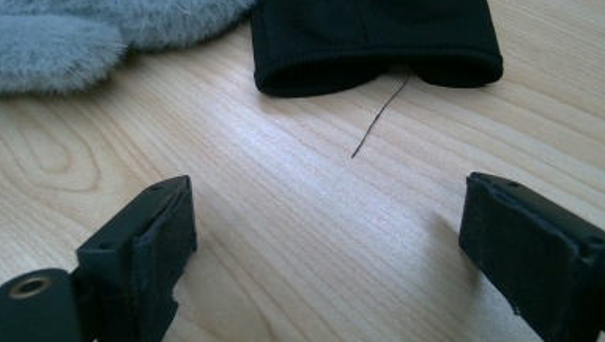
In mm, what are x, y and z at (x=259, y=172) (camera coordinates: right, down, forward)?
(-15, 1, 114)

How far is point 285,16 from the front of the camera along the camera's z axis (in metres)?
0.128

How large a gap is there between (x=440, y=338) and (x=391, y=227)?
32 millimetres

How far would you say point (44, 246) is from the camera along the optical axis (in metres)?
0.099

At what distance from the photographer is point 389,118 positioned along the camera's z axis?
0.126 m

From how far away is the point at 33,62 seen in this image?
0.113 m

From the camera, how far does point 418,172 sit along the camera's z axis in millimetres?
116

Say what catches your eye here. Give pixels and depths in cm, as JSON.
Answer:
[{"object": "black glove cuff", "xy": [377, 54], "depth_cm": 11.6}]

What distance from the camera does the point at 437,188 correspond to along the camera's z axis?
113 mm

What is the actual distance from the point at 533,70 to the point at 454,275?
94 millimetres

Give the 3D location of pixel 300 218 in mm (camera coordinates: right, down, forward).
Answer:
(-1, 15, 107)

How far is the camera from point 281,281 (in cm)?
9.8

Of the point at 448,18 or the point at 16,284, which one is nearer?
the point at 16,284

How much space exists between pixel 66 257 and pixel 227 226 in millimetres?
47

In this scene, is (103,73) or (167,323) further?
(103,73)

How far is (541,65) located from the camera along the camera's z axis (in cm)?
14.0

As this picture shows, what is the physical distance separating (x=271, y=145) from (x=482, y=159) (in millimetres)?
73

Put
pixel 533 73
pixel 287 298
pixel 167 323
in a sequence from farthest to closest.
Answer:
1. pixel 533 73
2. pixel 287 298
3. pixel 167 323
